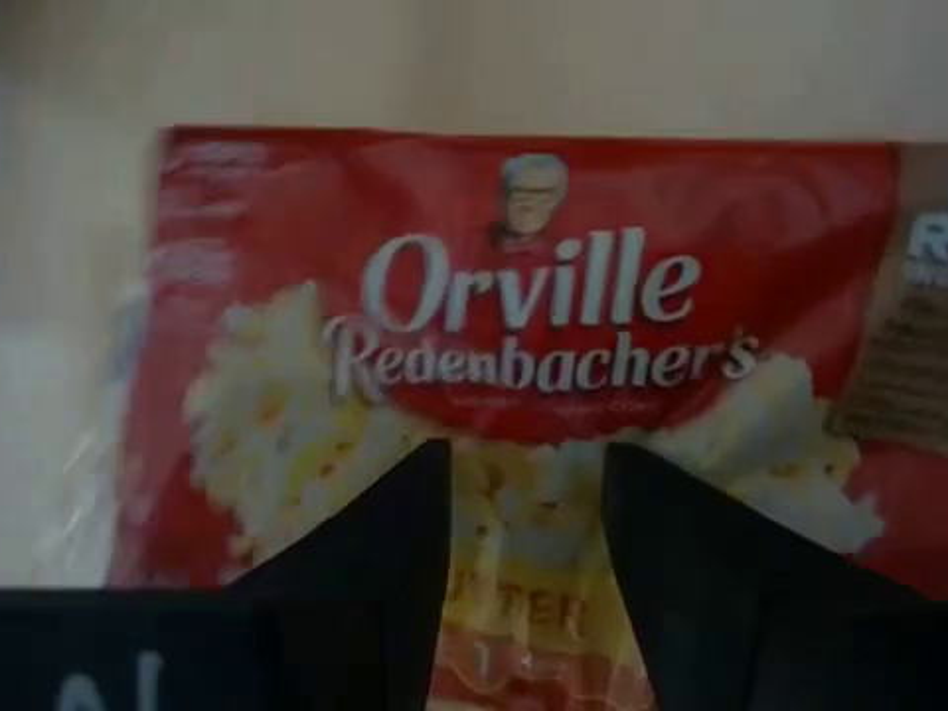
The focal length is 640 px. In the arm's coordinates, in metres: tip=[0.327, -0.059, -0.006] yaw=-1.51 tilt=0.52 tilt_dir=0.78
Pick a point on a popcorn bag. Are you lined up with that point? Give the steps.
Popcorn bag: pixel (524, 356)
Going straight down, the gripper lands at: (537, 472)
Error right in the picture ~ -0.001 m
Error up in the picture ~ 0.019 m
Picture right, in the arm's axes = (cos(yaw), sin(yaw)) = (cos(-1.51), sin(-1.51)) = (0.061, -0.998)
Picture up, in the arm's axes = (-sin(yaw), cos(yaw)) = (0.998, 0.061)
Move = error right * picture right + error up * picture up = -0.001 * (0.061, -0.998) + 0.019 * (0.998, 0.061) = (0.019, 0.002) m
New position = tip + move = (0.327, -0.059) + (0.019, 0.002) = (0.346, -0.057) m
Distance to move = sqrt(0.019**2 + 0.002**2) = 0.019 m
Lined up (within 0.02 m)? 0.019 < 0.02, so yes
